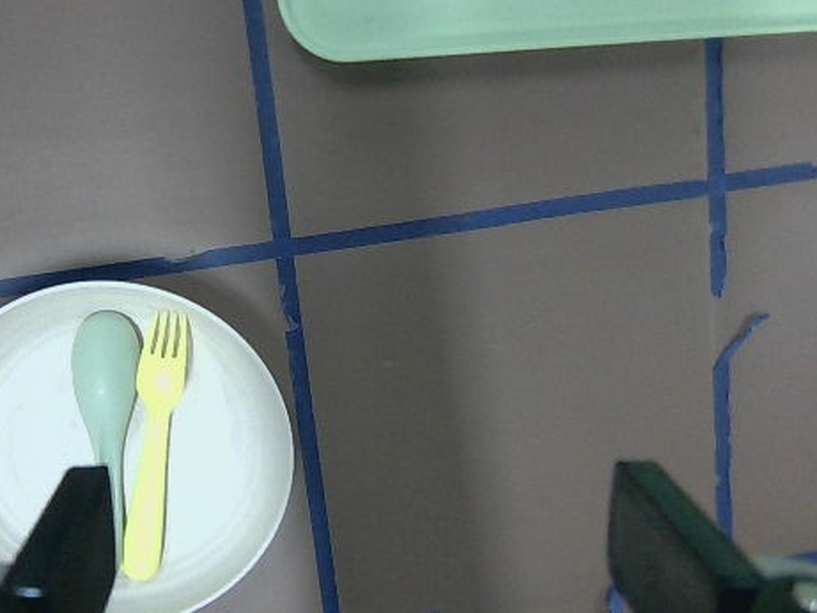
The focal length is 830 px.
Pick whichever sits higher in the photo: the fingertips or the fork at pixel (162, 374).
the fork at pixel (162, 374)
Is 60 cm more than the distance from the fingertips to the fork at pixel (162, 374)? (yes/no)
yes
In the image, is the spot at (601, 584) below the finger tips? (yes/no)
yes
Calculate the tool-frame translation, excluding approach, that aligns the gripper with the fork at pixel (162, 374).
left by 9.8 cm / down by 7.9 cm
